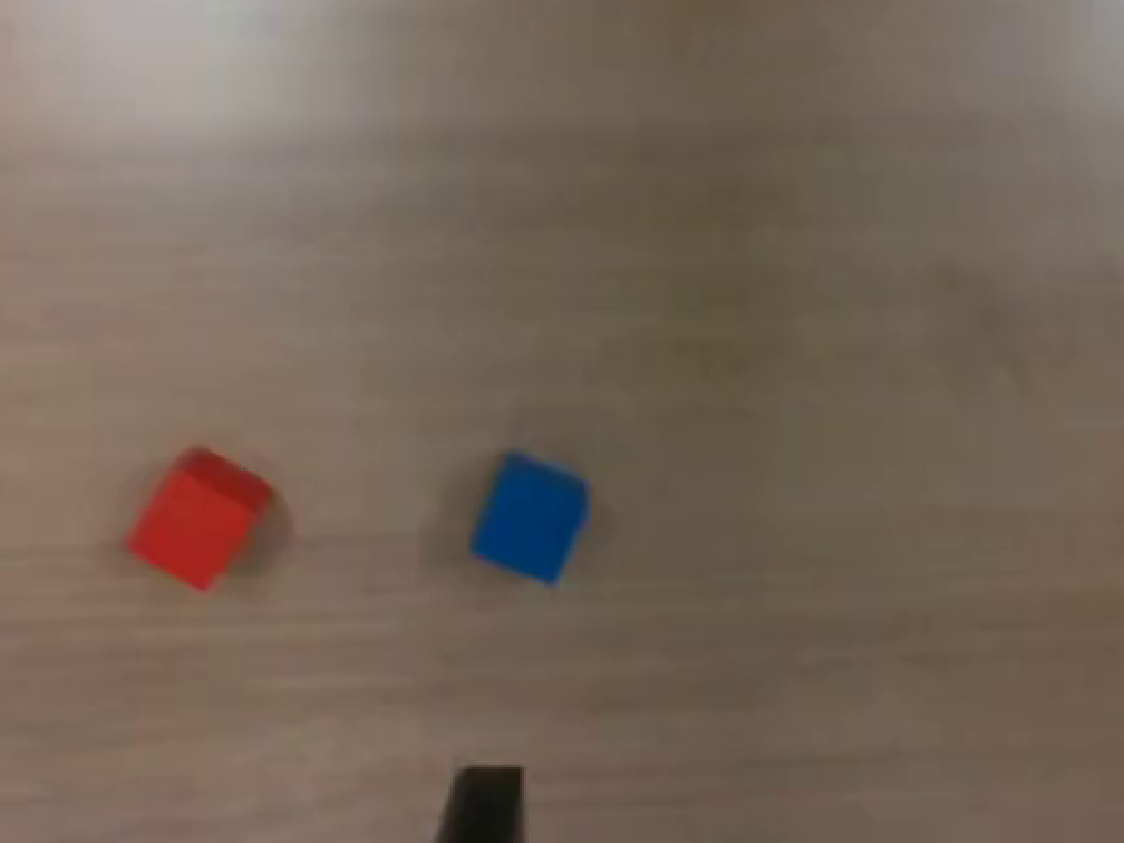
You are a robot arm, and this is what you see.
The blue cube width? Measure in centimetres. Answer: 2.6
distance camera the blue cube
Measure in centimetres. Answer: 37.1
